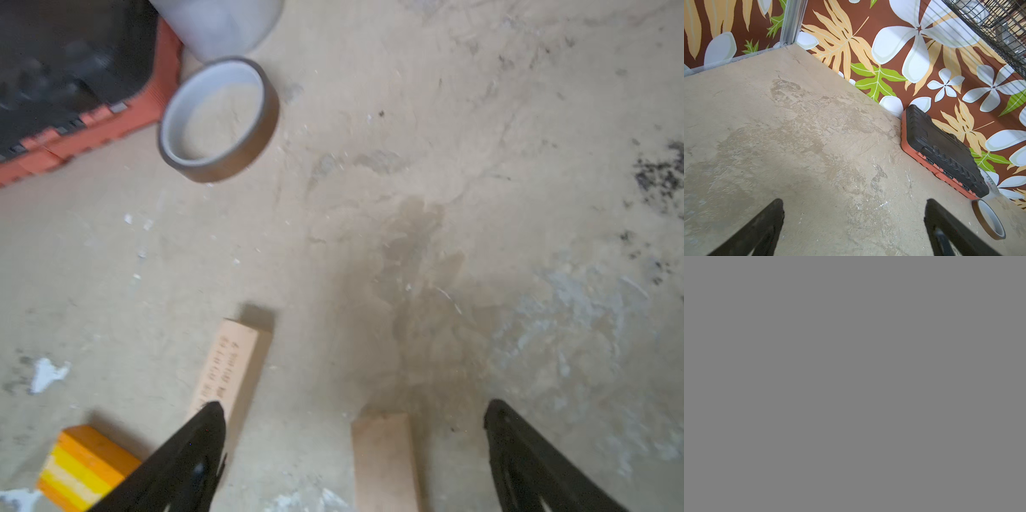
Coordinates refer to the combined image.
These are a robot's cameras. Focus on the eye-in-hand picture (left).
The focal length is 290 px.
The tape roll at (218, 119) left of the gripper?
yep
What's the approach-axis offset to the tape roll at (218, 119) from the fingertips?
Approximately 18.2cm.
